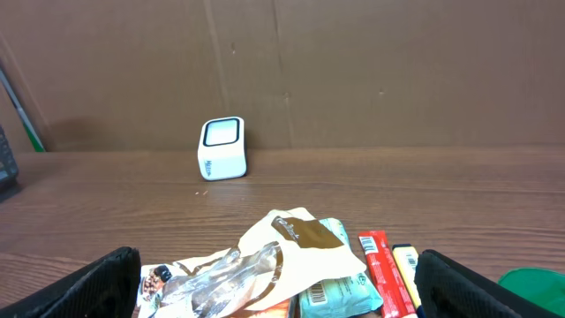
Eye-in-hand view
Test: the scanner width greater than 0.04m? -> Yes.
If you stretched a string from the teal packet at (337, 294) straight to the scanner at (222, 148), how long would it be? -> That's roughly 0.356m.
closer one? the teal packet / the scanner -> The teal packet sits closer.
